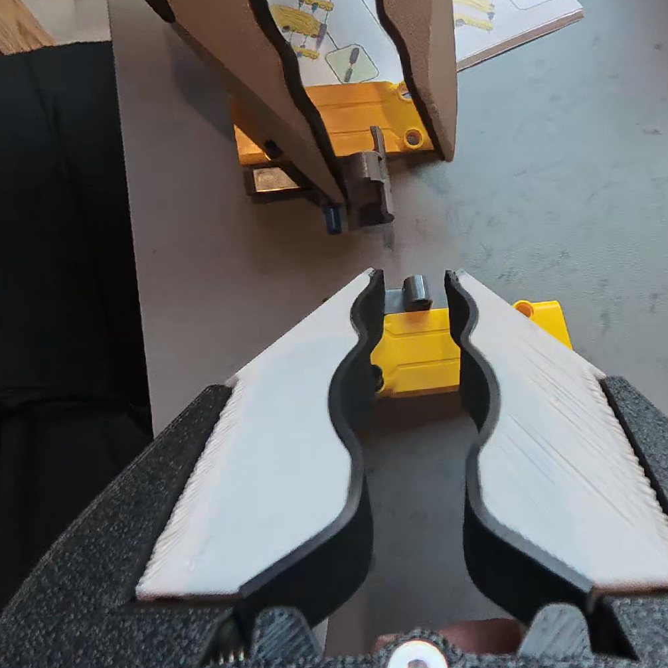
- What's the camera's distance to pixel (234, 311)?
- 185 mm
- Quick one: depth of pixel (161, 569)?
- 69 mm
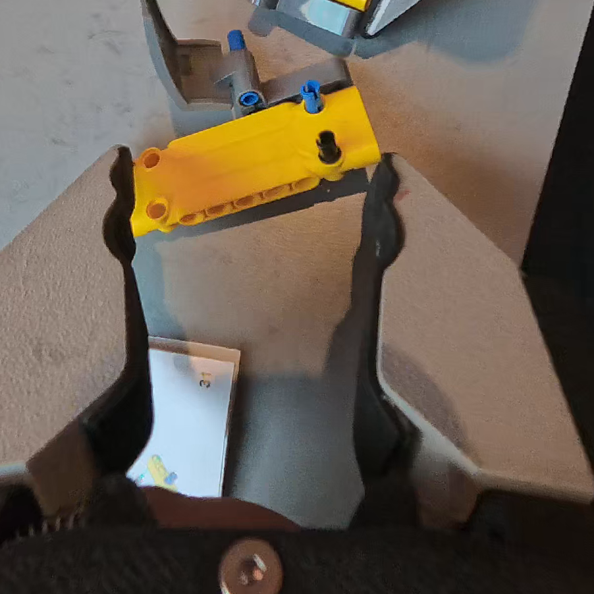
- What's the camera's distance to pixel (585, 55)?
- 243 mm
- Quick one: depth of pixel (348, 161)?
- 134 mm
